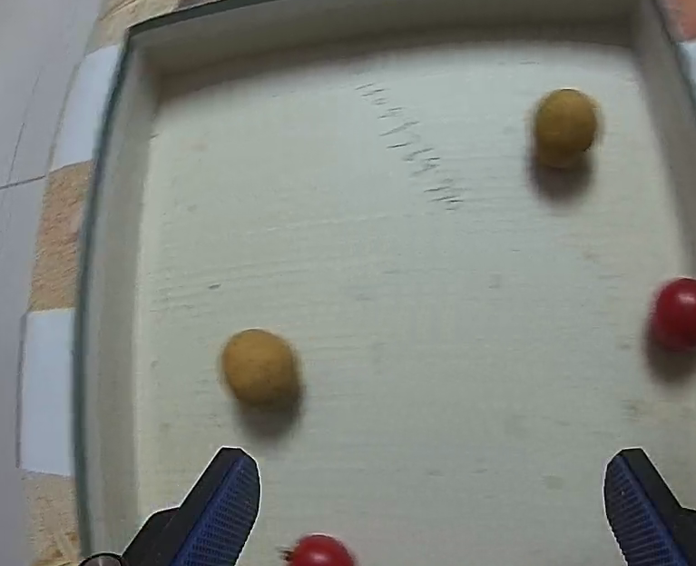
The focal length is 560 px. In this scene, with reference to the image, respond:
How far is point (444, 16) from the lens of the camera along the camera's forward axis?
0.20 meters

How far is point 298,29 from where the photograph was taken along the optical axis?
208 millimetres

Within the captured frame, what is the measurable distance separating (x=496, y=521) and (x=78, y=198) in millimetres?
206

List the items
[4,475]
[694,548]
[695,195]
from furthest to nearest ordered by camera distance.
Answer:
[4,475] > [695,195] > [694,548]

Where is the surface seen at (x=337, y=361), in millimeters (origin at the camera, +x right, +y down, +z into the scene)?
(-4, 25, 178)

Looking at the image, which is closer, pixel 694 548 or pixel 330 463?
pixel 694 548

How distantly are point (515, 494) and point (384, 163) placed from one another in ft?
0.39

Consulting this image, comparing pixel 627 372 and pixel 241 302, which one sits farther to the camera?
pixel 241 302

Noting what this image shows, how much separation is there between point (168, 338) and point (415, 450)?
0.314 ft

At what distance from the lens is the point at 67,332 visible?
206 millimetres

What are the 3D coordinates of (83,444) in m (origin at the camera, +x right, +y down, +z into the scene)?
(-0.086, 0.049, 0.159)

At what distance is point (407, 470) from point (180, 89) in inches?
7.01

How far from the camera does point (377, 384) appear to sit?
0.570 feet

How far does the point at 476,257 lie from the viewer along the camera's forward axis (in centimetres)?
17.8

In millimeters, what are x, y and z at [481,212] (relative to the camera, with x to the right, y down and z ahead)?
(44, -24, 182)

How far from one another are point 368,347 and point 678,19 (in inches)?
7.45

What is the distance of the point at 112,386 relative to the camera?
0.18 metres

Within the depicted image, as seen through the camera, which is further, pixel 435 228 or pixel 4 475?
pixel 4 475

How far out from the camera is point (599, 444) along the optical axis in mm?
154

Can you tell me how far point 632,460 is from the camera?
0.314 feet

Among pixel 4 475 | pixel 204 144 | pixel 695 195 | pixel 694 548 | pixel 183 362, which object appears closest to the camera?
pixel 694 548

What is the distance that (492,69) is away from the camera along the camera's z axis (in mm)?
196

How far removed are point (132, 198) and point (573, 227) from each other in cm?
16.2
